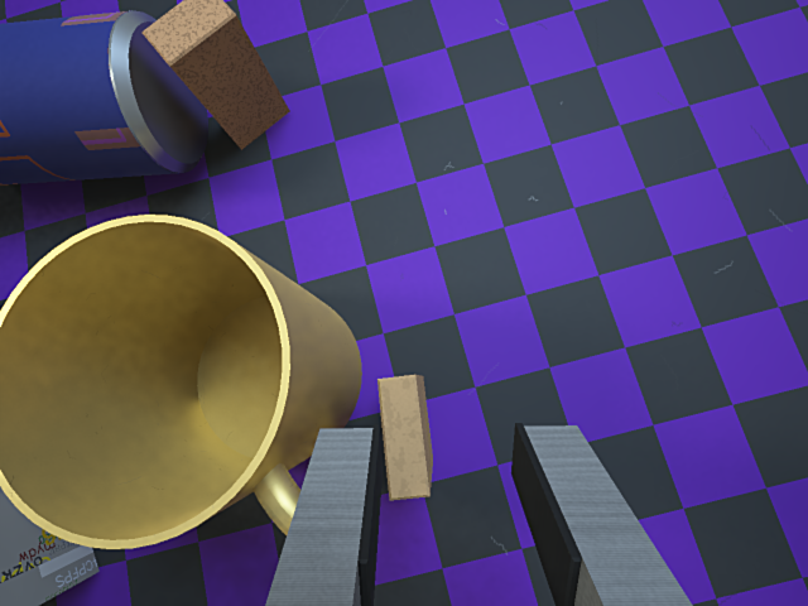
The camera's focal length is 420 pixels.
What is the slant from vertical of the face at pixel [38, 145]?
27 deg

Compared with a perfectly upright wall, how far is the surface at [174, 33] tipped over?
90 deg

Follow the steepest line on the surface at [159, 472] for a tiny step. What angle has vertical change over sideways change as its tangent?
90 deg

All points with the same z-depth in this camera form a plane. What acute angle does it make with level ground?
11 deg

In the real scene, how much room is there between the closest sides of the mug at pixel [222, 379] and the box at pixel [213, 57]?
79 millimetres

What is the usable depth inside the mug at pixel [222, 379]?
94 millimetres

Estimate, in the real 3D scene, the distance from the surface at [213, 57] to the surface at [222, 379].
138 millimetres

